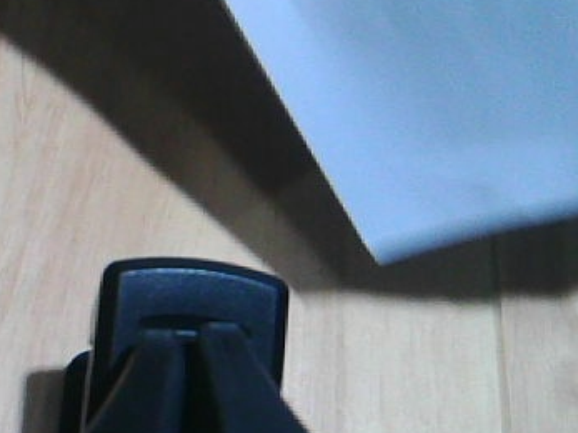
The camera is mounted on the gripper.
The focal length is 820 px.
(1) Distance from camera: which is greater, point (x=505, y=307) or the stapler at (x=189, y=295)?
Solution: Point (x=505, y=307)
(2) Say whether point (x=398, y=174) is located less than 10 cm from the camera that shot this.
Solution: No
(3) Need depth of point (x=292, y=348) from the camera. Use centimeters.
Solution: About 21.7 cm
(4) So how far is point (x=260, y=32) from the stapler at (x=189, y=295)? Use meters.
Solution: About 0.077 m
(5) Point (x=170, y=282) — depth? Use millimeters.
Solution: About 118 mm
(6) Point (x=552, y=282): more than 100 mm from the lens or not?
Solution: Yes
